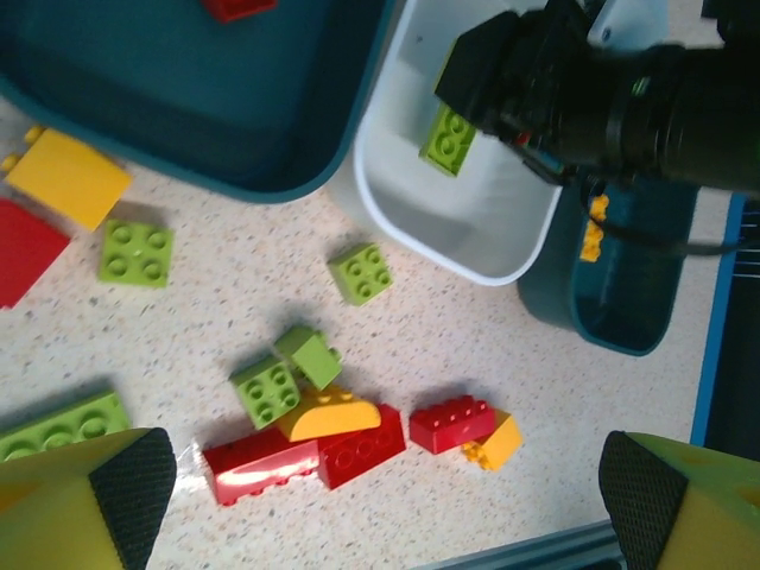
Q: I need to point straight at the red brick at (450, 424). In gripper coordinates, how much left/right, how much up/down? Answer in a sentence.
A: To line the gripper up with the red brick at (450, 424) in its own frame, it should move 4.8 cm right and 17.6 cm down.
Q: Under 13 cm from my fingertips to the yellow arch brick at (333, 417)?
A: No.
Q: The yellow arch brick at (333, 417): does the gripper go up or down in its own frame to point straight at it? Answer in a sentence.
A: In the end effector's frame, the vertical direction toward the yellow arch brick at (333, 417) is down.
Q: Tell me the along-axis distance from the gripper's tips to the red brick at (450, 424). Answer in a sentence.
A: Moving straight along its axis, the tool tip reaches the level of the red brick at (450, 424) after 19.3 cm.
